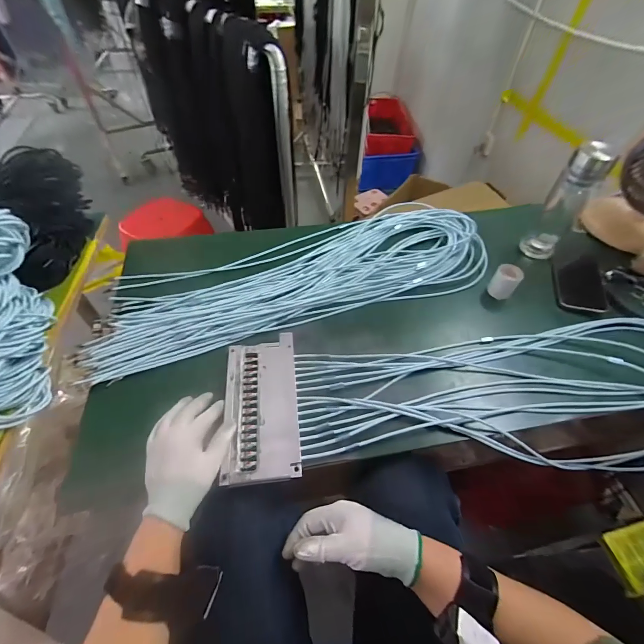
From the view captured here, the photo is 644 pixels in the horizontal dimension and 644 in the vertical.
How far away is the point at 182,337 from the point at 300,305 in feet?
0.65

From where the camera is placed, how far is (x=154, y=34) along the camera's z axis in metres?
1.15

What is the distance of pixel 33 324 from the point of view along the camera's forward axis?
1.498ft

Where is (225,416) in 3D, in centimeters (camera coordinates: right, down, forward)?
(-13.1, 12.8, 44.7)

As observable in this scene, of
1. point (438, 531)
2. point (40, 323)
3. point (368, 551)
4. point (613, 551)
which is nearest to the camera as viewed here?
point (368, 551)

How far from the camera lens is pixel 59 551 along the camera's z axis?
0.64m

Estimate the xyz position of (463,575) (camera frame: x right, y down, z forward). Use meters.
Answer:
(0.142, 0.253, 0.331)

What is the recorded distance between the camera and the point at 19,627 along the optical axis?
1.798 ft

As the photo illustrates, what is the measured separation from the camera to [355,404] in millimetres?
472

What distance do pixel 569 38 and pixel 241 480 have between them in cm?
163.3

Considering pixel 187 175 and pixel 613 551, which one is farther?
pixel 187 175

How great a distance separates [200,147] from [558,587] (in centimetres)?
169.9

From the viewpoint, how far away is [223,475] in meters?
0.40

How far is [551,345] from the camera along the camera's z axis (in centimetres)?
53.2

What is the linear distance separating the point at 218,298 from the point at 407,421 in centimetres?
36.6

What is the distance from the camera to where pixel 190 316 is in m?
0.54

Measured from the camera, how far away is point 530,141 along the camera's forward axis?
4.336 ft

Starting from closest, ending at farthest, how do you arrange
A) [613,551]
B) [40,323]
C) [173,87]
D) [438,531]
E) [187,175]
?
[438,531] → [40,323] → [613,551] → [173,87] → [187,175]

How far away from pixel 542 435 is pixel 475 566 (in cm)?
102.5

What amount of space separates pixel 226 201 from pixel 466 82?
135.7 centimetres

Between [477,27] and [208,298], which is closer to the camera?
[208,298]

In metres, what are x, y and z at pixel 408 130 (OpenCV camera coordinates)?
(0.575, -1.279, 2.204)
